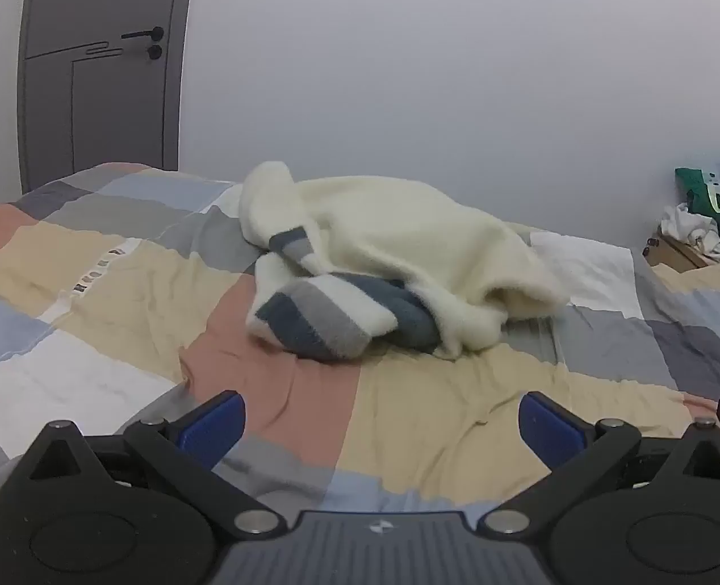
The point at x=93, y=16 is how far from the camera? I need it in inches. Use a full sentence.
Relative to the camera, the point at x=93, y=16 sits at a depth of 43.5 in.

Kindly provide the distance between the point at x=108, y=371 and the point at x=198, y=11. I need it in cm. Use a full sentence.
The point at x=198, y=11 lies at a distance from the point at x=108, y=371 of about 126.8 cm.

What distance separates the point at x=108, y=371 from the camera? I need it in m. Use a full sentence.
Looking through the camera, the point at x=108, y=371 is about 0.348 m away.

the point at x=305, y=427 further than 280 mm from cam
yes

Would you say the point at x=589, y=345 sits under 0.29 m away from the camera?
no

